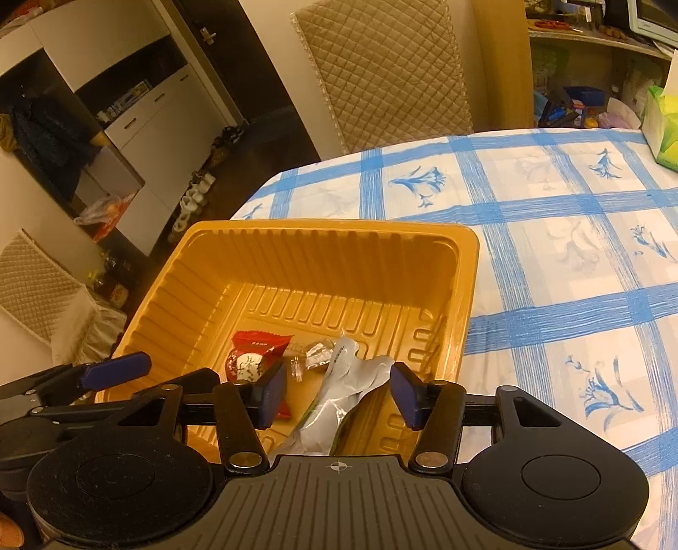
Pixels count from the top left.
Not the pixel distance, the real one: how far is the spot at pixel column 327, row 395 from the spot at pixel column 156, row 171?
=> 2218 mm
camera to the spot at pixel column 156, row 171 distance pls
=> 1798 mm
Please estimate how far the spot at pixel column 542, row 267 lies from the spot at pixel column 450, row 346.
=> 136 mm
does the camera sit more than 510 mm from the spot at pixel column 542, row 267
Answer yes or no.
=> no
From the spot at pixel column 248, row 165, how far is the spot at pixel column 248, row 98?
=> 957 mm
Report the depth value at the spot at pixel column 248, row 98.
=> 2498 mm
